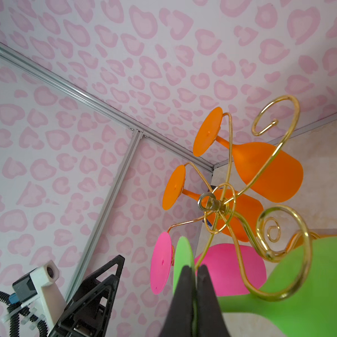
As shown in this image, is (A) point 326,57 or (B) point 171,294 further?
(B) point 171,294

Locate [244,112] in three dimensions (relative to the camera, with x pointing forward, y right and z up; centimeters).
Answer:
(58.3, 24.8, 16.9)

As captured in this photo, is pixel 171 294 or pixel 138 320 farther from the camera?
pixel 171 294

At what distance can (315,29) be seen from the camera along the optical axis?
336 millimetres

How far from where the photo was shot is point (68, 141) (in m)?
0.760

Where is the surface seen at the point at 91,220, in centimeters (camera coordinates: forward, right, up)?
(73.6, -27.7, -17.9)

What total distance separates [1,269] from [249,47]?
892 millimetres

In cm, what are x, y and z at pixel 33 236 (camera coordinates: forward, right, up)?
(66.8, -42.8, -20.5)

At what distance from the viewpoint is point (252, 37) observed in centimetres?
39.8

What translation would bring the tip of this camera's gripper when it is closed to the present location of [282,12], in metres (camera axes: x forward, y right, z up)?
(0.245, 0.210, 0.333)

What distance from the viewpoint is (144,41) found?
512 mm

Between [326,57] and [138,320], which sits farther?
[138,320]

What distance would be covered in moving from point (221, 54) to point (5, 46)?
2.412ft

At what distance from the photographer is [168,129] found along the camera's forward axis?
2.677 ft

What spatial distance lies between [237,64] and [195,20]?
13.7 centimetres

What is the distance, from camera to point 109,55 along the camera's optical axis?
0.599 metres

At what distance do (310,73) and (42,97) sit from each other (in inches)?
34.03

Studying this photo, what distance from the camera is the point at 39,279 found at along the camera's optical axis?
0.309m

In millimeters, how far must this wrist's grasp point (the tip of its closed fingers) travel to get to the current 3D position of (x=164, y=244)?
194

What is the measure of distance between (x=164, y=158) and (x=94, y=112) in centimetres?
33.7

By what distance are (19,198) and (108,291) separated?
21.09 inches

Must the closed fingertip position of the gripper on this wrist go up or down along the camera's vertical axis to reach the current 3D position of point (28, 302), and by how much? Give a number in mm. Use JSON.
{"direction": "down", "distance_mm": 134}

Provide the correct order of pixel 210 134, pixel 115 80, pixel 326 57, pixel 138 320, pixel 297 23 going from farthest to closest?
1. pixel 138 320
2. pixel 115 80
3. pixel 326 57
4. pixel 297 23
5. pixel 210 134

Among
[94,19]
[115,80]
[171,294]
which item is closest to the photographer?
[94,19]

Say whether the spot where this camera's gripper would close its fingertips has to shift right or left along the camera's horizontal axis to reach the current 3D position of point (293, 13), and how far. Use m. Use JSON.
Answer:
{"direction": "right", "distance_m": 0.229}

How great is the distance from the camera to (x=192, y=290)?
0.075 meters

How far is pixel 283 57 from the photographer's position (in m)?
0.402
